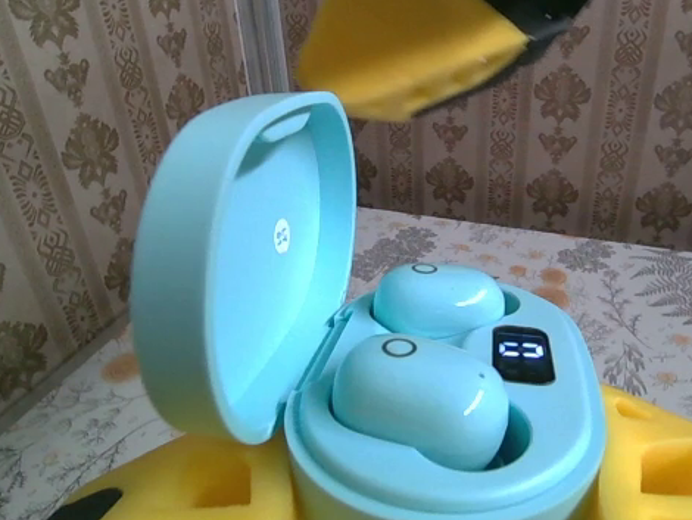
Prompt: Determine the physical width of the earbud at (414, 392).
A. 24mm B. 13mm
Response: B

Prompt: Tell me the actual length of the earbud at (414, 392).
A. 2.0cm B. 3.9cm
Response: A

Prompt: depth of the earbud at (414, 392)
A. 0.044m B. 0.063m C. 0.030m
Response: B

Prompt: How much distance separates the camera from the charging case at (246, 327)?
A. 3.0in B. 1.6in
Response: A

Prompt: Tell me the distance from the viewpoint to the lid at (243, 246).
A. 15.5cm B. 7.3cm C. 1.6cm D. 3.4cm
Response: B

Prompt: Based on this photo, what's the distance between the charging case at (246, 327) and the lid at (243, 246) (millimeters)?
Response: 11mm

